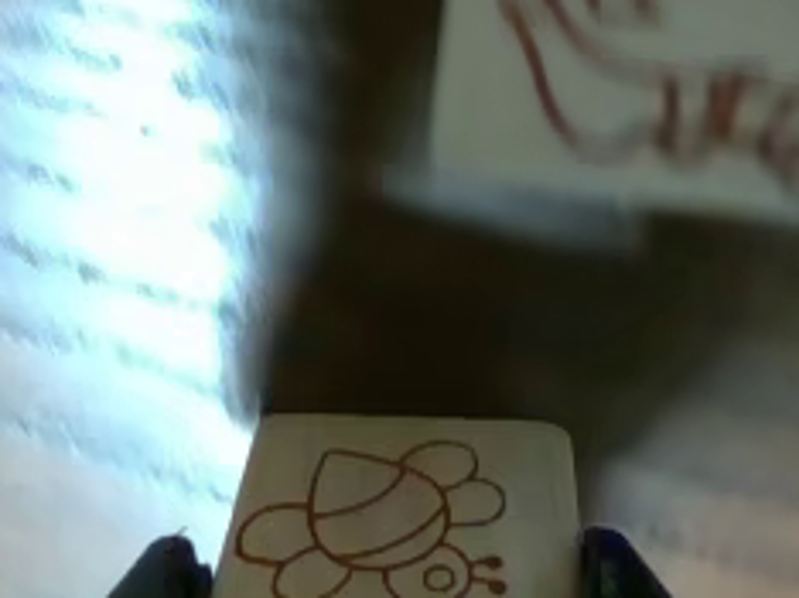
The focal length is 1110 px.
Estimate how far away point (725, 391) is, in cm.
9.8
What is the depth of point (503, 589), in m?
0.08
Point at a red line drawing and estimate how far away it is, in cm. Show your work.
Location: (387, 507)
Endpoints: (240, 526), (472, 526)
Span in the image = 472 − 240 = 232 px
Physical span ≈ 1.9 cm
Distance from the camera = focal length × physical span / span in the image = 1110 × 1.9 / 232 = 9.1 cm
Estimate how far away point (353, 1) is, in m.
0.08
